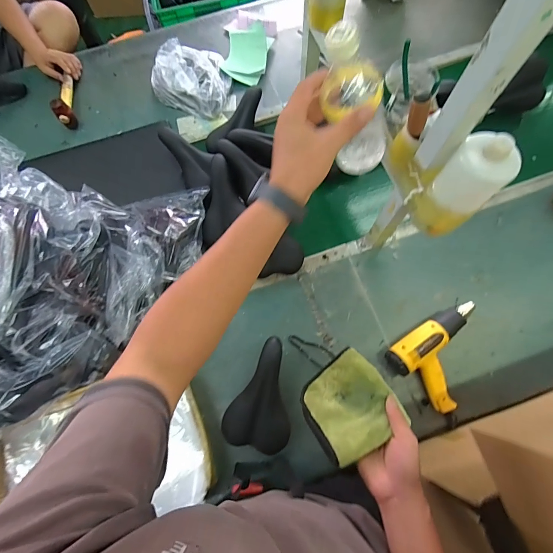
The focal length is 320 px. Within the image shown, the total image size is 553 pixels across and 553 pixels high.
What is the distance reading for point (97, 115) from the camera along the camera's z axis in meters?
1.098

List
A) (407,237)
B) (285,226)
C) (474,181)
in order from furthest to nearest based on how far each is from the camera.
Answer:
(407,237) → (474,181) → (285,226)

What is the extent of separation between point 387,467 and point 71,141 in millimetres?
1289

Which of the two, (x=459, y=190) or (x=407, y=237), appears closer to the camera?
(x=459, y=190)

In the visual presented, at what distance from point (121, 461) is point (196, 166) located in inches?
33.46

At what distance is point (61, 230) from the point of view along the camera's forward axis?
707 mm

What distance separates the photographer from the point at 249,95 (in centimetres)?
98.9

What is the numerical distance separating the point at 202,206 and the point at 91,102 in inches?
25.09

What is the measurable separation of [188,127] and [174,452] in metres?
0.973

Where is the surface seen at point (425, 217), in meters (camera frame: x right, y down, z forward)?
(0.300, -0.119, 0.641)

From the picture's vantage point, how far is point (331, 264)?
91.5cm

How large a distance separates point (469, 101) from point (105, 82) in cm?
121.8

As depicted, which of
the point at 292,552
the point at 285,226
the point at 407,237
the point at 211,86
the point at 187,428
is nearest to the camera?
the point at 292,552

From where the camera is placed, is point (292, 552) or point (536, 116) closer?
point (292, 552)

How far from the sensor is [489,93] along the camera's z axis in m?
0.424

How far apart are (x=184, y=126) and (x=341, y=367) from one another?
95.5 centimetres

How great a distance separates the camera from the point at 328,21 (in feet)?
2.523

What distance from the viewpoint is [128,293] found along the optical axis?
731 mm

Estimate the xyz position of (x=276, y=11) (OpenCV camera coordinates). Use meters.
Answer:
(0.001, -1.048, 1.256)

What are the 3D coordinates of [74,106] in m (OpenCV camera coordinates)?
(-0.696, -0.588, 1.096)

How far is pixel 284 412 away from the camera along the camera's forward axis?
2.479 ft

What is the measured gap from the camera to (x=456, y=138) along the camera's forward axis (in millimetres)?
500

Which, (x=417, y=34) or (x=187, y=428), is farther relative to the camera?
(x=417, y=34)
